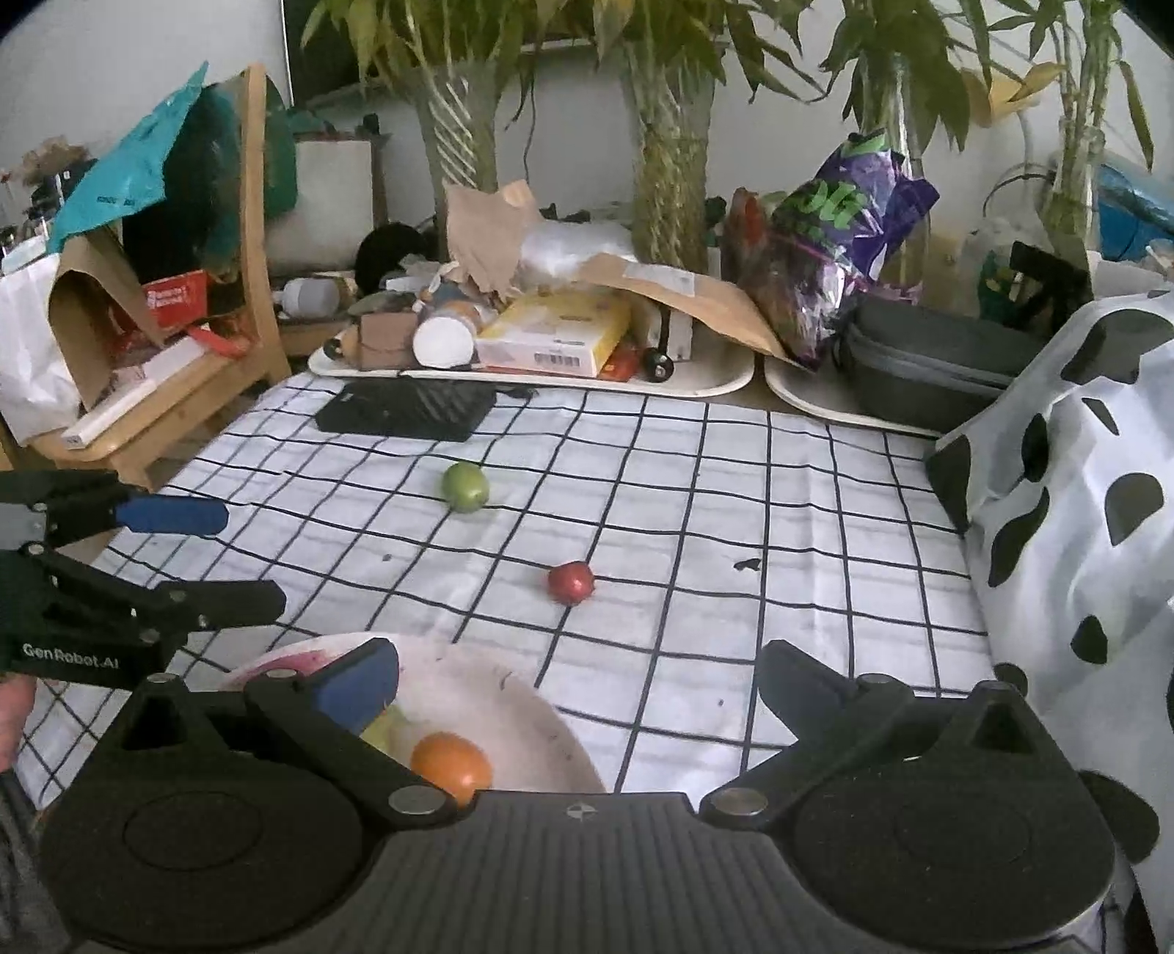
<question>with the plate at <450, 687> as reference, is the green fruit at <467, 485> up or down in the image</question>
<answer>up</answer>
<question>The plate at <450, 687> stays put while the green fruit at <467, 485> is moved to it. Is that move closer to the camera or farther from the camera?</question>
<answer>closer</answer>
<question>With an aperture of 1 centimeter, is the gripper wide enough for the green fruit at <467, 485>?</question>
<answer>no</answer>
